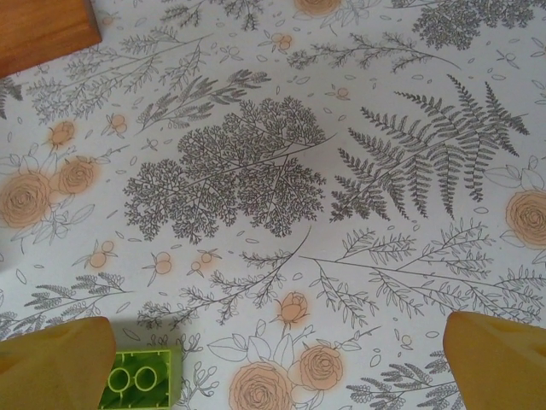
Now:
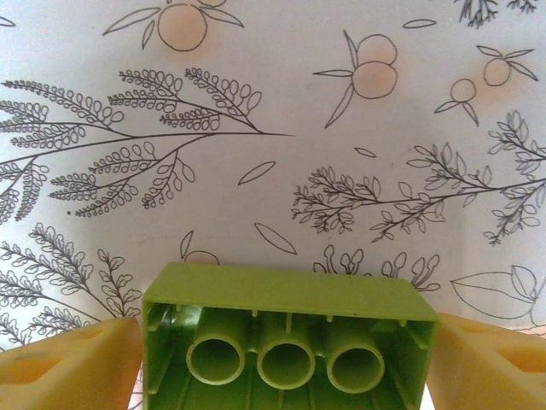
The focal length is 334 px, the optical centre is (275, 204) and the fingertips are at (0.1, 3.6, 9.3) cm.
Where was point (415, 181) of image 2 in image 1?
[183, 302]
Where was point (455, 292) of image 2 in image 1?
[210, 350]
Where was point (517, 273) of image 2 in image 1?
[235, 337]
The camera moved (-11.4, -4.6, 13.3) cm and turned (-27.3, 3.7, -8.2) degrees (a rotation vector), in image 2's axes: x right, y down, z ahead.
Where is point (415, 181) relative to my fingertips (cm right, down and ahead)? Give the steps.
In image 1: (183, 302)
Lens distortion: small
With the camera's turn undone = (183, 302) rotated by (27.3, -3.7, 8.2) degrees = (159, 124)
Disparity in x = 159 − 415 = -256 px
Pixels from centre = 159 − 275 = -116 px
Depth = (focal length × move right − pixels from centre × move ahead) / disparity = (334 × (-11.4) − (-116) × 13.3) / (-256) = (-3807.6 − (-1542.8)) / (-256) = -2264.8 / (-256) = 8.8 cm
Right of the camera = (x − centre x) × depth / focal length = (415 − 275) × 8.8 / 334 = 3.7 cm
Down from the camera = (y − centre y) × depth / focal length = (181 − 204) × 8.8 / 334 = -0.6 cm
From the fingertips = (right, down, depth) − fingertips = (3.7, -0.6, 8.8) − (0.1, 3.6, 9.3) = (3.6, -4.2, -0.5) cm
Between the fingers? no
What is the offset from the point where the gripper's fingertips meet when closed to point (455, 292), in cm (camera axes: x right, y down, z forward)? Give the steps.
In image 1: (210, 350)
Lens distortion: small
With the camera's turn undone = (210, 350) rotated by (27.3, -3.7, 8.2) degrees = (185, 172)
Disparity in x = 185 − 455 = -270 px
Pixels from centre = 185 − 275 = -90 px
Depth = (focal length × move right − pixels from centre × move ahead) / disparity = (334 × (-11.4) − (-90) × 13.3) / (-270) = (-3807.6 − (-1197)) / (-270) = -2610.6 / (-270) = 9.7 cm
Right of the camera = (x − centre x) × depth / focal length = (455 − 275) × 9.7 / 334 = 5.2 cm
Down from the camera = (y − centre y) × depth / focal length = (292 − 204) × 9.7 / 334 = 2.6 cm
From the fingertips = (right, down, depth) − fingertips = (5.2, 2.6, 9.7) − (0.1, 3.6, 9.3) = (5.1, -1.0, 0.4) cm
Between the fingers? no
